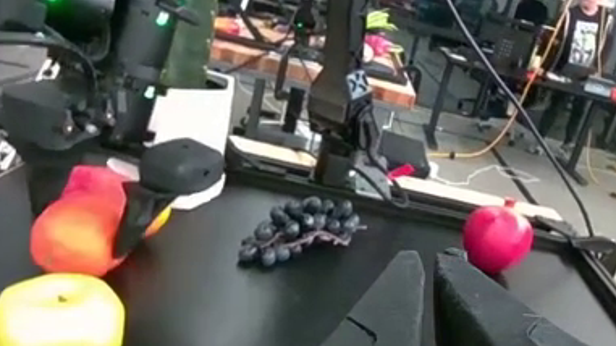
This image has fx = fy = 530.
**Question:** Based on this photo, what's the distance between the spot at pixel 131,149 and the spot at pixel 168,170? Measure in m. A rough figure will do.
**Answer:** 0.06 m

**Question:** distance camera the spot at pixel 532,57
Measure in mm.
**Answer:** 3646 mm

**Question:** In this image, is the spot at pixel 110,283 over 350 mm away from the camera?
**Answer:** Yes

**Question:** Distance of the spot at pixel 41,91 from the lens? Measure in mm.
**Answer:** 392 mm

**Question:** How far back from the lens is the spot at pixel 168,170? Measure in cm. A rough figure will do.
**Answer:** 40 cm

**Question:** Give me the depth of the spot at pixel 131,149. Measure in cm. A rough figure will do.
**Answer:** 44 cm

